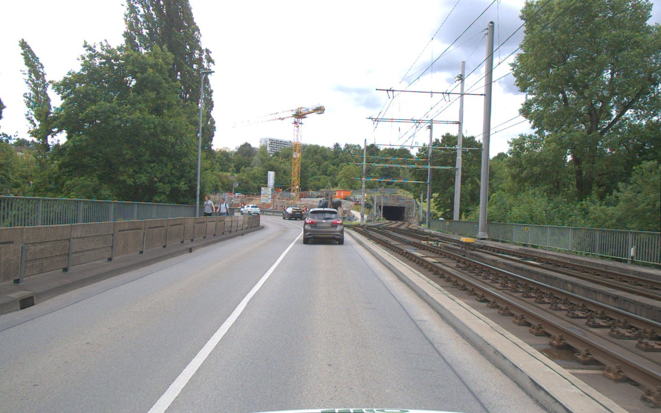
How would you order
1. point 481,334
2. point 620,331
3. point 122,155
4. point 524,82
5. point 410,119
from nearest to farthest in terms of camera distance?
1. point 481,334
2. point 620,331
3. point 122,155
4. point 410,119
5. point 524,82

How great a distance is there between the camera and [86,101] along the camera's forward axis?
29996 millimetres

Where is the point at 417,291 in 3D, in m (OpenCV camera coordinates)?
(1.52, 1.57, 10.31)

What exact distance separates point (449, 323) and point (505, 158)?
182 ft

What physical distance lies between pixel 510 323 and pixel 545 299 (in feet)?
8.04

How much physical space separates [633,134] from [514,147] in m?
11.2

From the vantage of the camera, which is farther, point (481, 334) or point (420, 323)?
point (420, 323)

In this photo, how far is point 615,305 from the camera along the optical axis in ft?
31.9

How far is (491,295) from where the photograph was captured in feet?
32.1

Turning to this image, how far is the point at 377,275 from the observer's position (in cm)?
1277

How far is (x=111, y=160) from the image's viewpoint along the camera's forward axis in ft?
106

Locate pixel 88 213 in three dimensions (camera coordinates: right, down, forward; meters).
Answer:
(-7.61, 0.32, 17.13)

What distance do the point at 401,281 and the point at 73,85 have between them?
25.8 m

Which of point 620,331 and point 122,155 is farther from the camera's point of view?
point 122,155

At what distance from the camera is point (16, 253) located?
826 cm

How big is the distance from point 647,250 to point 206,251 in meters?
13.6

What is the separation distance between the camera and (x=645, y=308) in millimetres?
8828

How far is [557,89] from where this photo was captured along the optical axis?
58057 mm

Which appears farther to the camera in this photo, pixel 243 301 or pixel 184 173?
pixel 184 173

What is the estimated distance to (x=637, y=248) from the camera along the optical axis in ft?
55.8

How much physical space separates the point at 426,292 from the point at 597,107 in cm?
6147

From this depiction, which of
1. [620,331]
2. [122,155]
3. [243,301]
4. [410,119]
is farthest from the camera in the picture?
[410,119]

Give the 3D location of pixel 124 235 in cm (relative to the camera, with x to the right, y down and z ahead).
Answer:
(-486, 70, 1277)
